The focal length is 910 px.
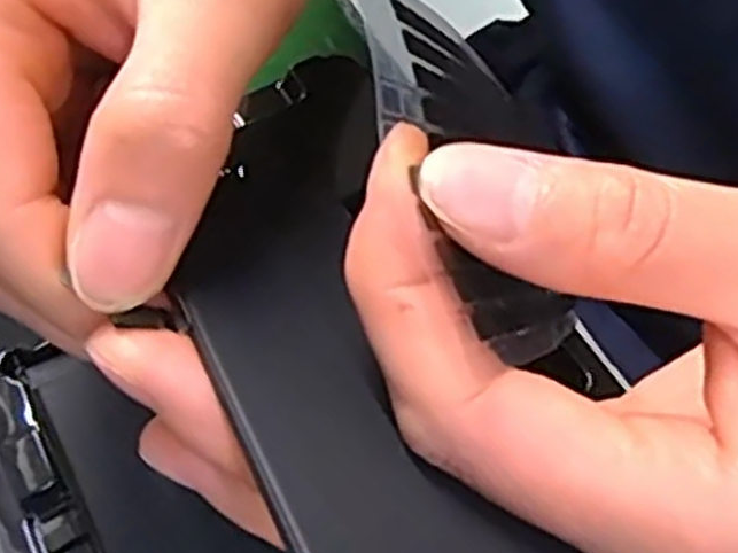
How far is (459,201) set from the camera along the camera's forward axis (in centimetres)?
13.3

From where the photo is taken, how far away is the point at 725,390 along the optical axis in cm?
13.6

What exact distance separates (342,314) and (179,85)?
0.051 metres

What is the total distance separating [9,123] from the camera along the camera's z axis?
0.441ft

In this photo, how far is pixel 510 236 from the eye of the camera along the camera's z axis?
0.133 meters

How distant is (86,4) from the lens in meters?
0.143

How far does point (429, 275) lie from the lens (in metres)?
0.130

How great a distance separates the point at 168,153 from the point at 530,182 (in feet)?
0.174

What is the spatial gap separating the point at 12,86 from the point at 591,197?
89 mm

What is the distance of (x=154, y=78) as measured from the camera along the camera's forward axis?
0.428 feet

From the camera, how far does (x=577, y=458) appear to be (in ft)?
0.413

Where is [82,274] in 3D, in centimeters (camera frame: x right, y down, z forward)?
(-4.3, 0.0, 13.2)

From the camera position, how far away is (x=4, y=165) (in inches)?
5.23

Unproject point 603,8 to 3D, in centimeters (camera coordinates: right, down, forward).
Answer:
(7.9, -9.2, 31.2)

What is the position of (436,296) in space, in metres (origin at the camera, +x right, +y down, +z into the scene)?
(0.009, 0.002, 0.130)
